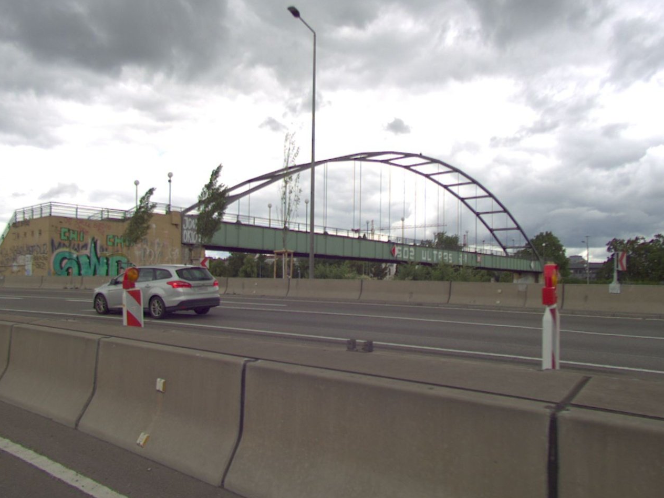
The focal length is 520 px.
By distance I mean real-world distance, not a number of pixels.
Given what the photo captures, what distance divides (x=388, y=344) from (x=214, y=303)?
5.11 metres

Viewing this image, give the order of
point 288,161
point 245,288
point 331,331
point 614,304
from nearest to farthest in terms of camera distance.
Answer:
1. point 331,331
2. point 245,288
3. point 614,304
4. point 288,161

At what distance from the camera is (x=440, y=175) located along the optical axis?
257 ft

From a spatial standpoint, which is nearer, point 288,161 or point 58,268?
point 288,161

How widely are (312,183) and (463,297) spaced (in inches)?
322

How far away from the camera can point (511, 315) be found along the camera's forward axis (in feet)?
47.6

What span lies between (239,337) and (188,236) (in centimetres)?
3198

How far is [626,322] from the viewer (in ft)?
42.1

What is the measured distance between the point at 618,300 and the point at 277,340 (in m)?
9.91

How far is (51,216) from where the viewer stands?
107ft

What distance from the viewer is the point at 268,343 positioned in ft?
32.2

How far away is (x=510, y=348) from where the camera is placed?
8.90 meters

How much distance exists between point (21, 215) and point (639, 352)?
1518 inches

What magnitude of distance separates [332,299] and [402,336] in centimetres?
980

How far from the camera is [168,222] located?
39.2 metres

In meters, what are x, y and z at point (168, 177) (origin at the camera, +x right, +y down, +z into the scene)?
(-12.70, -5.41, 40.09)

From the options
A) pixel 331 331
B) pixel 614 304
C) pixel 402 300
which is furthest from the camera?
pixel 402 300

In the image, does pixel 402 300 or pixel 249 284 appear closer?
pixel 249 284

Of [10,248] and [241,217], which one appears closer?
[10,248]

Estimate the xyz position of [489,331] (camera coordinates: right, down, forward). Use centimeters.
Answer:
(328, 169, 1117)

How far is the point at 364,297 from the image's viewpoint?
19566 millimetres

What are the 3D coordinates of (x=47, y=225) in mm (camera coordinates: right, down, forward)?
(-18268, -1470, 32638)

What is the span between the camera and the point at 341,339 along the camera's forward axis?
1026cm
